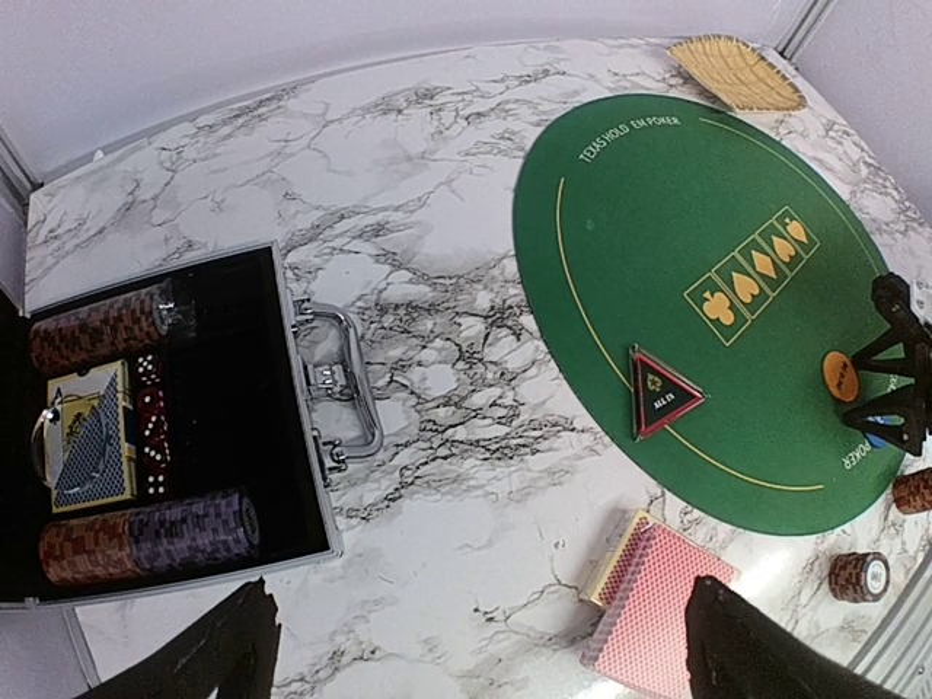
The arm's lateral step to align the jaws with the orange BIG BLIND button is 13.2 in to the right.
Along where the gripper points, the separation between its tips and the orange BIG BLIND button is 10.5 in.
